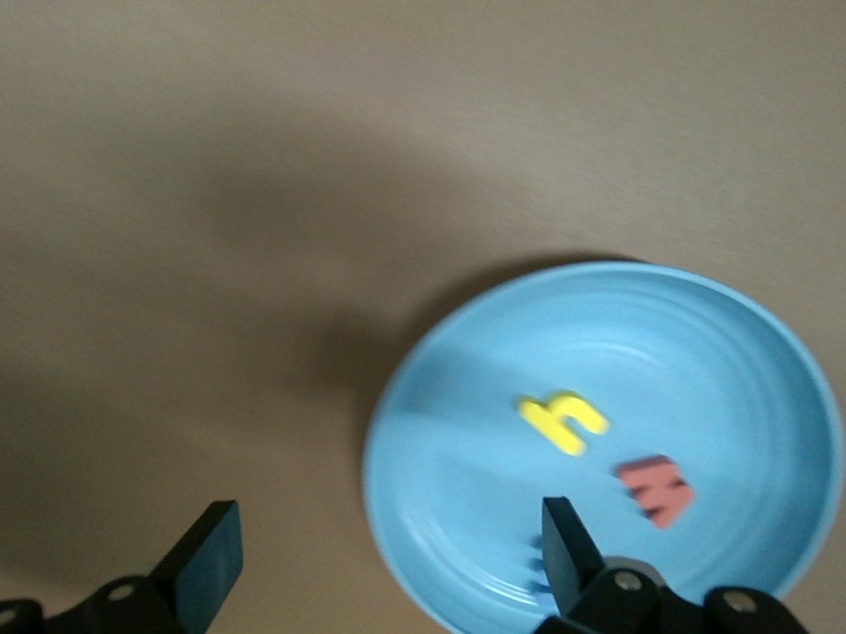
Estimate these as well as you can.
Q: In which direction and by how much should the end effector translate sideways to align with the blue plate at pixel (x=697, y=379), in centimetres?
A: Right by 13.0 cm.
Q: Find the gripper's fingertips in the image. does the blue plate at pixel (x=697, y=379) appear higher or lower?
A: Higher.
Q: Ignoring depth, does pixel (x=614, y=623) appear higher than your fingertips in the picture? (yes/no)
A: No.
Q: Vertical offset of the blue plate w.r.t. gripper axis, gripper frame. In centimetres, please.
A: Up by 2.6 cm.
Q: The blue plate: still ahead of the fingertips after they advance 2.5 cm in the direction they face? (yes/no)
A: Yes.
